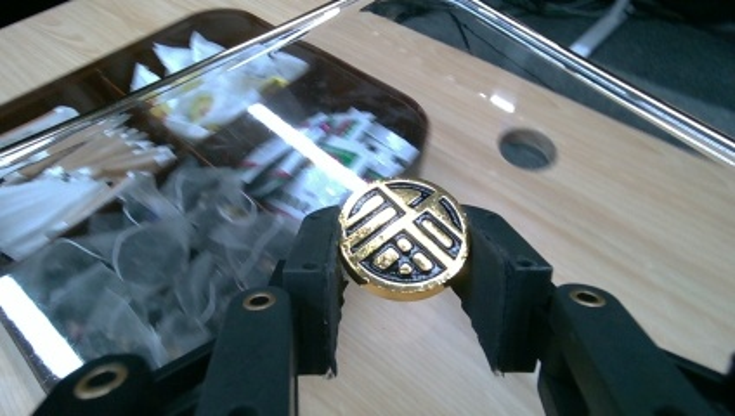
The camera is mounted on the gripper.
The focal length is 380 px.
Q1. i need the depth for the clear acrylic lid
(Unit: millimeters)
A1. Around 227 mm.

